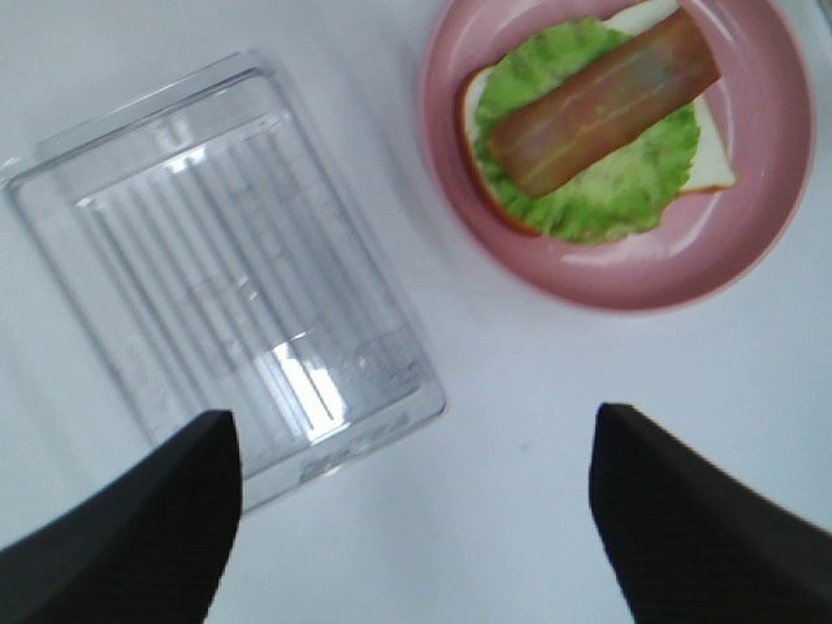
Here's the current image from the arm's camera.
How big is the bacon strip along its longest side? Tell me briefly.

I'd guess 12.2 centimetres.

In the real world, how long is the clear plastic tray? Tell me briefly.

It's 21.8 centimetres long.

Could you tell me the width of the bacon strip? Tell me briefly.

It measures about 4.3 centimetres.

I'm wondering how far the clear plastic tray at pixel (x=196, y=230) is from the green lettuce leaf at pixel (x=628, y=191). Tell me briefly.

Somewhere around 22.6 centimetres.

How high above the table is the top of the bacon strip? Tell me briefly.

It reaches 3.6 centimetres.

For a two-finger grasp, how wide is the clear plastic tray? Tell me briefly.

My estimate is 14.8 centimetres.

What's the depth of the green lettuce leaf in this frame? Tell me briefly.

33.2 centimetres.

